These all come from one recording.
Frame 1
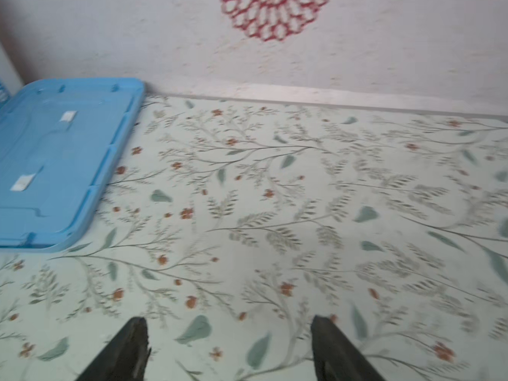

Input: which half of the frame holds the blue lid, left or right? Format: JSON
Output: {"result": "left"}
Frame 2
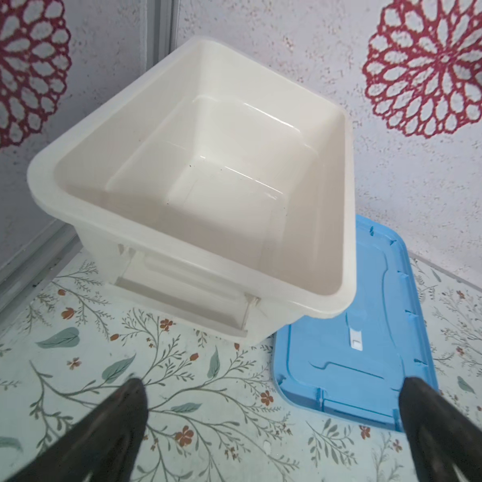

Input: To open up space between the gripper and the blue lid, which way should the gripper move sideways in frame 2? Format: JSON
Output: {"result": "left"}
